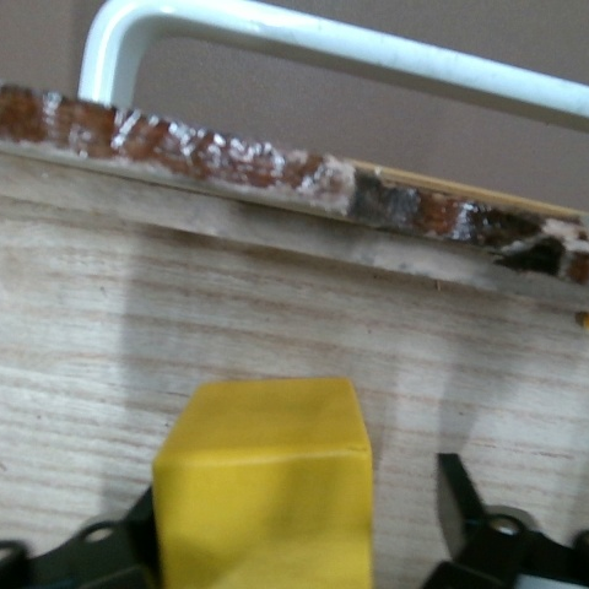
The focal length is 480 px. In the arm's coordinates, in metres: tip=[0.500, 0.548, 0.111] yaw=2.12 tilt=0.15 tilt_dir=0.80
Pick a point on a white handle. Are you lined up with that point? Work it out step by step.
White handle: at (128, 25)
Going straight down, the gripper lands at: (316, 469)
Error right in the picture ≈ -0.038 m
Error up in the picture ≈ 0.131 m
Picture right, in the arm's axes = (cos(yaw), sin(yaw)) = (cos(2.12), sin(2.12)) = (-0.522, 0.853)
Picture up, in the arm's axes = (-sin(yaw), cos(yaw)) = (-0.853, -0.522)
Move = error right · picture right + error up · picture up = -0.038 · (-0.522, 0.853) + 0.131 · (-0.853, -0.522) = (-0.092, -0.101) m
Target = tip + move = (0.500, 0.548) + (-0.092, -0.101) = (0.408, 0.447) m
Length of the move = √((-0.092)² + (-0.101)²) = 0.137 m
Lined up (within 0.02 m)? 0.137 ≥ 0.02, so no
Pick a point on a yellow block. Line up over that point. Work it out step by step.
Yellow block: at (264, 460)
Going straight down, the gripper lands at: (316, 469)
Error right in the picture ≈ -0.010 m
Error up in the picture ≈ 0.038 m
Picture right, in the arm's axes = (cos(yaw), sin(yaw)) = (cos(2.12), sin(2.12)) = (-0.522, 0.853)
Picture up, in the arm's axes = (-sin(yaw), cos(yaw)) = (-0.853, -0.522)
Move = error right · picture right + error up · picture up = -0.010 · (-0.522, 0.853) + 0.038 · (-0.853, -0.522) = (-0.027, -0.028) m
Target = tip + move = (0.500, 0.548) + (-0.027, -0.028) = (0.473, 0.520) m
Length of the move = √((-0.027)² + (-0.028)²) = 0.039 m
Lined up before moving (within 0.02 m)? 0.039 ≥ 0.02, so no
